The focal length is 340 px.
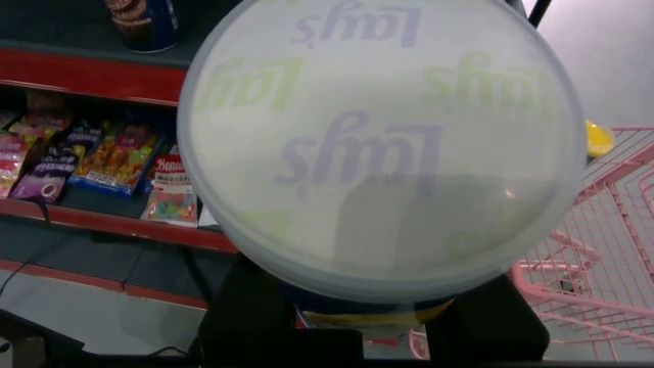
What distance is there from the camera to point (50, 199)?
74.6cm

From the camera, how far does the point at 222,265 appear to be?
1070 millimetres

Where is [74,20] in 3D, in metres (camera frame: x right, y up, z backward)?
(-0.309, 0.204, -0.414)

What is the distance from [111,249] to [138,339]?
302 mm

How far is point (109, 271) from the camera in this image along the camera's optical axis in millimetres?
1069

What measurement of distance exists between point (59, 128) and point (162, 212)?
1.298 ft

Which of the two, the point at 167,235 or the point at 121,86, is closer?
the point at 121,86

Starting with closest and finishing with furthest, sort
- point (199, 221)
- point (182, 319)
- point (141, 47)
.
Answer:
point (141, 47)
point (199, 221)
point (182, 319)

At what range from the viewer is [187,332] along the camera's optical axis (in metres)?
1.02

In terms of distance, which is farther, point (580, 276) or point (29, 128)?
point (580, 276)

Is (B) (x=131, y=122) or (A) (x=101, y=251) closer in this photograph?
(B) (x=131, y=122)

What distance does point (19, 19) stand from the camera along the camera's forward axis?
41.6cm

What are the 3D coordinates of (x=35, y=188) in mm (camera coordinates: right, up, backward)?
(-650, -5, -756)

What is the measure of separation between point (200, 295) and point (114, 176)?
45.6cm

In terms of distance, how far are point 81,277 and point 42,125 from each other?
503 mm

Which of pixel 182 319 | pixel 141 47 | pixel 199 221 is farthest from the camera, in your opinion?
pixel 182 319

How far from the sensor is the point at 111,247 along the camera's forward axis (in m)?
1.11

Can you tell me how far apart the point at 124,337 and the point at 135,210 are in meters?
0.53

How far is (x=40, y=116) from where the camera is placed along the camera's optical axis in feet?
2.86

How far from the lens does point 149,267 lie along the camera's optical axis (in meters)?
1.07

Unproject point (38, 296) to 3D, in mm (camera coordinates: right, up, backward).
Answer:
(-918, -353, -1082)

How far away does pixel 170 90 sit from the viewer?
0.37 metres

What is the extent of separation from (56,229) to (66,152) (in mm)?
500
